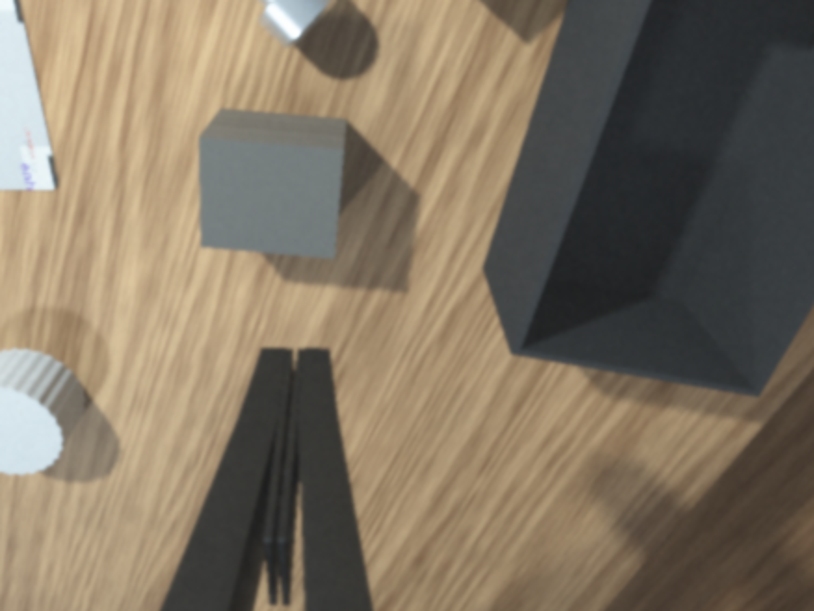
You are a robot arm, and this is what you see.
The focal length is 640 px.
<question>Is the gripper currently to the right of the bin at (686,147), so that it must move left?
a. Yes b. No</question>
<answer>b</answer>
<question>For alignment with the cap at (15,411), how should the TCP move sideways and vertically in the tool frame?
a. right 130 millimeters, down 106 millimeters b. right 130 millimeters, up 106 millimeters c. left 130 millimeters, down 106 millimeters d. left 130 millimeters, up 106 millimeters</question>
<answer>c</answer>
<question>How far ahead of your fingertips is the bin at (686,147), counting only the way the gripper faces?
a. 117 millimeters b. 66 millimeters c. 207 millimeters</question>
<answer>a</answer>
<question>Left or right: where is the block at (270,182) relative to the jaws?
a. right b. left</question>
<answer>b</answer>
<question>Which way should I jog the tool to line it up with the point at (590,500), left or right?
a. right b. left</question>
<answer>a</answer>
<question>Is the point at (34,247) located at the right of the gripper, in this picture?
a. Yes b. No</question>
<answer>b</answer>
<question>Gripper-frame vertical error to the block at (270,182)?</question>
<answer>up 5 millimeters</answer>
